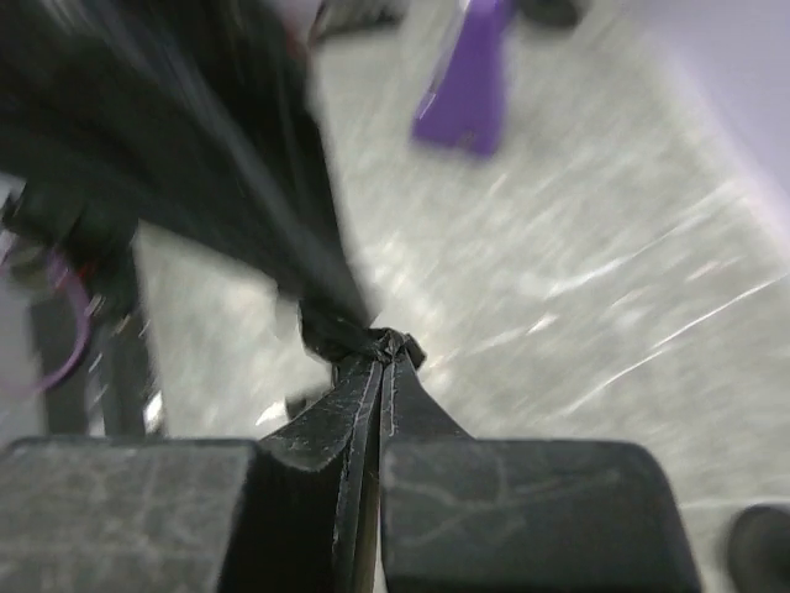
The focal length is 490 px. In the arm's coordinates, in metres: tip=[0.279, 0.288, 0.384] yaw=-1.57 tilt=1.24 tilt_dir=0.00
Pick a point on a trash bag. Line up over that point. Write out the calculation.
Trash bag: at (163, 110)
Spot straight below the gripper: (403, 440)
Offset right in the picture ~ -0.043 m
Offset up in the picture ~ 0.033 m
Picture right, in the arm's axes = (cos(yaw), sin(yaw)) = (cos(-1.57), sin(-1.57)) = (0.001, -1.000)
Picture up, in the arm's axes = (-sin(yaw), cos(yaw)) = (1.000, 0.001)
Move = offset right * picture right + offset up * picture up = -0.043 * (0.001, -1.000) + 0.033 * (1.000, 0.001) = (0.033, 0.043) m
Target = tip + move = (0.279, 0.288) + (0.033, 0.043) = (0.312, 0.331) m
Distance to move = sqrt(0.033**2 + 0.043**2) = 0.054 m
Already lined up (within 0.02 m)? 0.054 >= 0.02, so no
